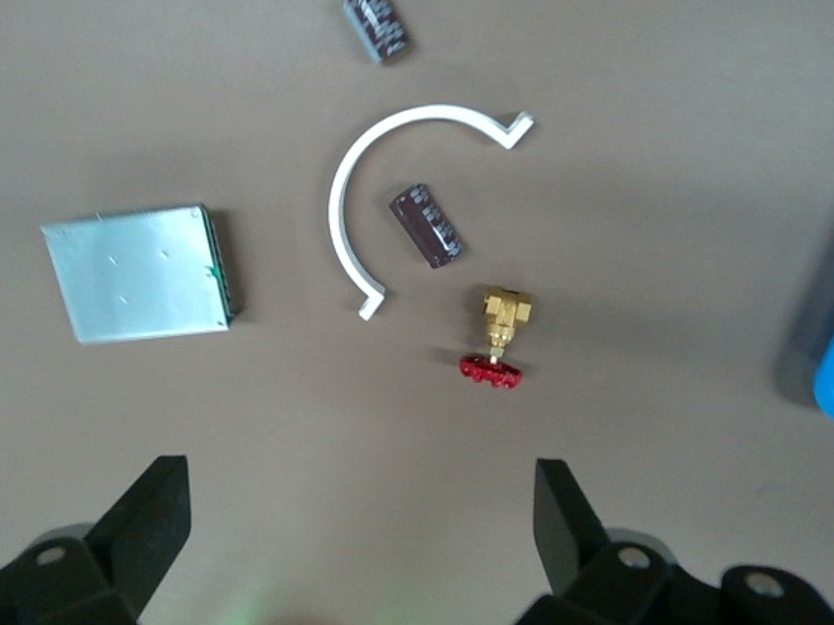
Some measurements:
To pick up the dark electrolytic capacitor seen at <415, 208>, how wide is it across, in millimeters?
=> 30 mm
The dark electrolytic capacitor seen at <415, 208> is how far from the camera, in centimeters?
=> 44.1 cm
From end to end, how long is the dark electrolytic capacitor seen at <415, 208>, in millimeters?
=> 65 mm
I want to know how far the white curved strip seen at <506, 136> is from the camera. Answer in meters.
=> 0.421 m
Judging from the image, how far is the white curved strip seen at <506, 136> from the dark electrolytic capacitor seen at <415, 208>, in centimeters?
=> 8.4 cm
